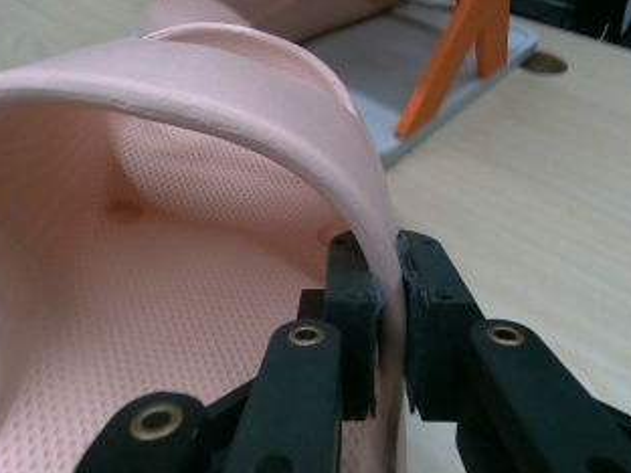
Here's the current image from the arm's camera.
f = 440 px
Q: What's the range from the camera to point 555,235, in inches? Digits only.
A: 8.6
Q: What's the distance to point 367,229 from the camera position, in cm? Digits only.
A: 8.4
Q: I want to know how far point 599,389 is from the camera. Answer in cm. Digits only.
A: 16.2
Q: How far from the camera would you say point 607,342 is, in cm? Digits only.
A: 17.6
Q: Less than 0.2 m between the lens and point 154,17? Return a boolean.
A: false
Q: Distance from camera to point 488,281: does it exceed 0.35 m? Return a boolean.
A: false
